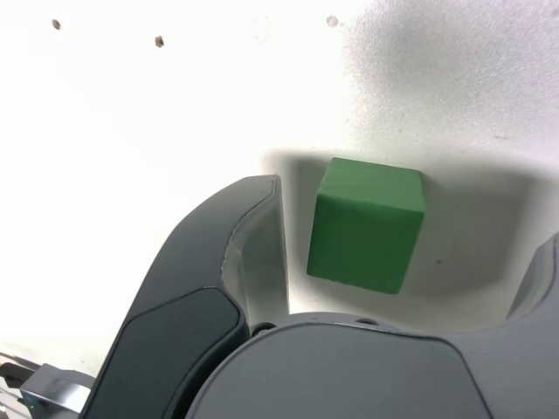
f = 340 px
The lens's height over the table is 15 cm.
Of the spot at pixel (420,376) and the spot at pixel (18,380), the spot at pixel (420,376) is higher.
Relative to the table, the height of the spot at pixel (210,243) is 9 cm.
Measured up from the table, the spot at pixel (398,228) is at 4 cm.
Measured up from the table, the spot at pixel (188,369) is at 12 cm.
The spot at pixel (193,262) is 10 cm above the table.
